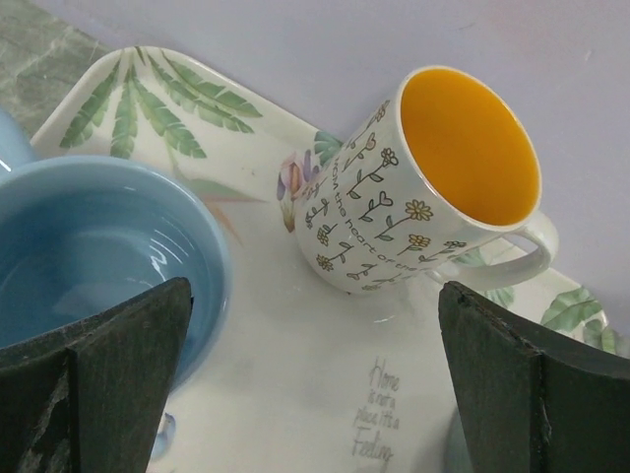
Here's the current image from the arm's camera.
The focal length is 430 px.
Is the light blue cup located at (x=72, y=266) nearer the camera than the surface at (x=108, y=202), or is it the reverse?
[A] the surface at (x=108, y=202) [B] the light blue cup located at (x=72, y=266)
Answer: [A] the surface at (x=108, y=202)
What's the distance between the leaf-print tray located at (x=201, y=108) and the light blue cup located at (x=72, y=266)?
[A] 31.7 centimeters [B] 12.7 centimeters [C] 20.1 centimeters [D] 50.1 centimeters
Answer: [B] 12.7 centimeters
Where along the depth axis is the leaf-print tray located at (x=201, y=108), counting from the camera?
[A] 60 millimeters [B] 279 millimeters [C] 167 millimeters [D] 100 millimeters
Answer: [B] 279 millimeters
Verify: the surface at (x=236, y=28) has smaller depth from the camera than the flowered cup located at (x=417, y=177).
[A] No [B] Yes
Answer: [A] No
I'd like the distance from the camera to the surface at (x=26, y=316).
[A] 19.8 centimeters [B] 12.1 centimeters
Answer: [A] 19.8 centimeters
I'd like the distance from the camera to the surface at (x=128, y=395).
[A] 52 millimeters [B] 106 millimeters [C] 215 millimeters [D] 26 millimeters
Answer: [B] 106 millimeters
